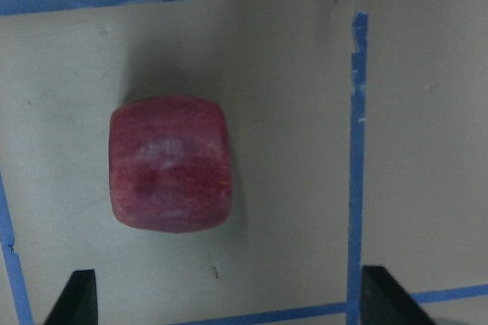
1. Give the sideways, vertical and forward/back distances from the fingertips to the red apple seen at <169, 160>.
That's 2 centimeters left, 3 centimeters up and 6 centimeters forward.
